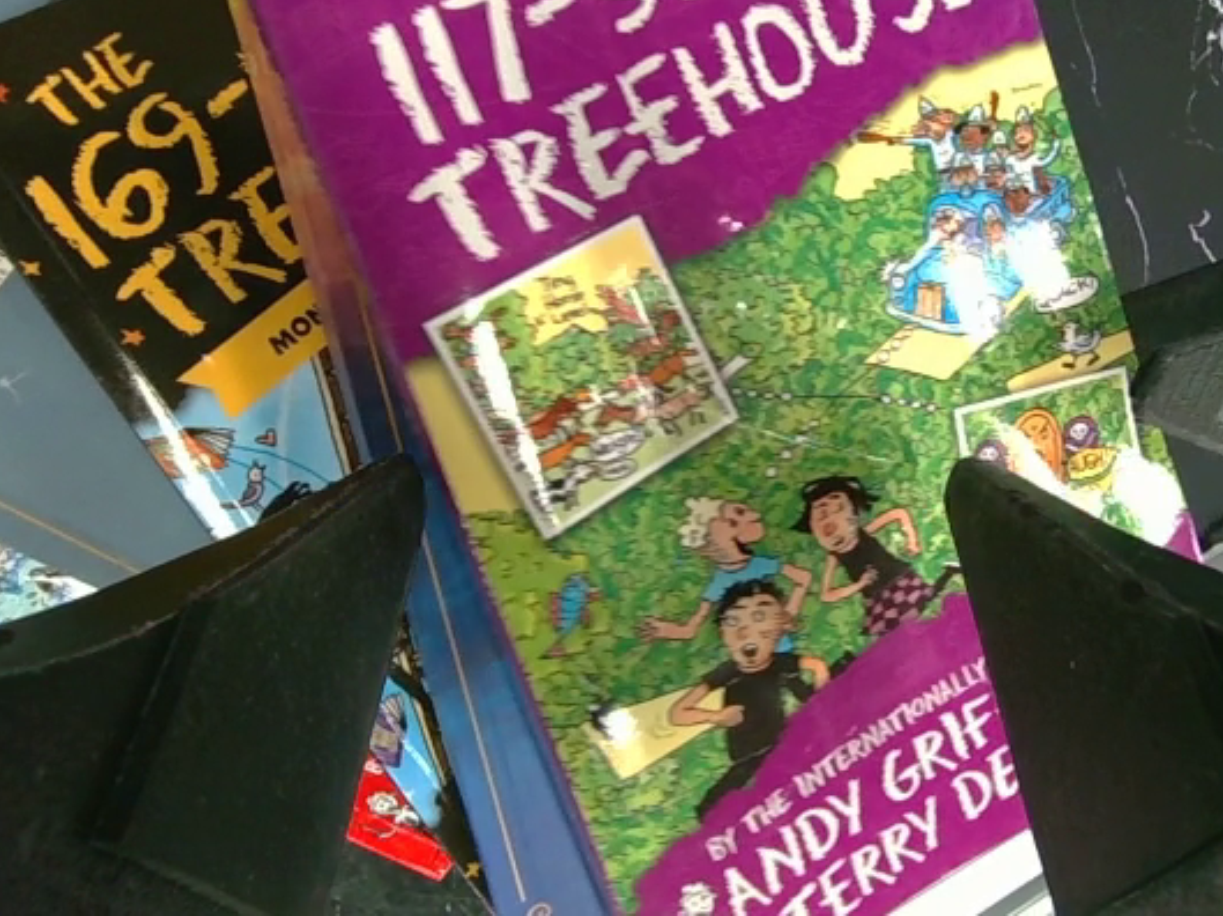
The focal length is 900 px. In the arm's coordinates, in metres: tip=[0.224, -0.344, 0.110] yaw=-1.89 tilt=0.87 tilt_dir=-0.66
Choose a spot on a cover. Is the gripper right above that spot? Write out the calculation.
Cover: pixel (697, 158)
Where the gripper would land: (691, 486)
Offset right in the picture ≈ 0.001 m
Offset up in the picture ≈ 0.054 m
Picture right, in the arm's axes = (cos(yaw), sin(yaw)) = (cos(-1.89), sin(-1.89)) = (-0.314, -0.949)
Picture up, in the arm's axes = (-sin(yaw), cos(yaw)) = (0.949, -0.314)
Move = offset right × picture right + offset up × picture up = 0.001 × (-0.314, -0.949) + 0.054 × (0.949, -0.314) = (0.051, -0.018) m
Goal = tip + move = (0.224, -0.344) + (0.051, -0.018) = (0.275, -0.362) m
Length of the move = √(0.051² + (-0.018)²) = 0.054 m
Lined up (within 0.02 m)? 0.054 ≥ 0.02, so no
